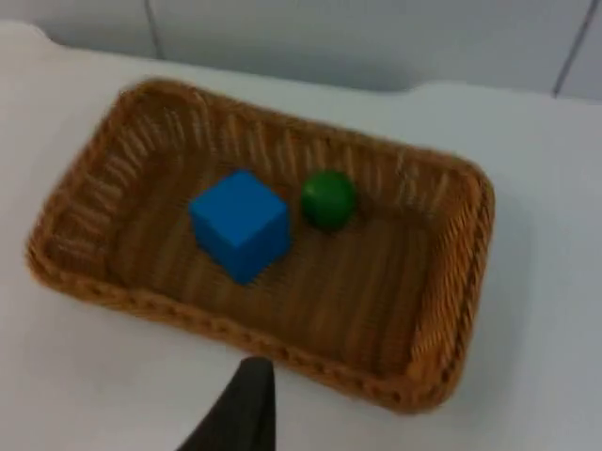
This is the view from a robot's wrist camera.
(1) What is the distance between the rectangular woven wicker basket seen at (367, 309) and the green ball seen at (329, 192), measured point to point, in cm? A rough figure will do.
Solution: 9
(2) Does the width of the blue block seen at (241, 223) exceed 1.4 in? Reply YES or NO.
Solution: YES
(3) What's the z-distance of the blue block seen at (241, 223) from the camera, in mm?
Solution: 391
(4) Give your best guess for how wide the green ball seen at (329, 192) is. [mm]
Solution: 42
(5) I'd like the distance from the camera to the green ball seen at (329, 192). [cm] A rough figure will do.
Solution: 43
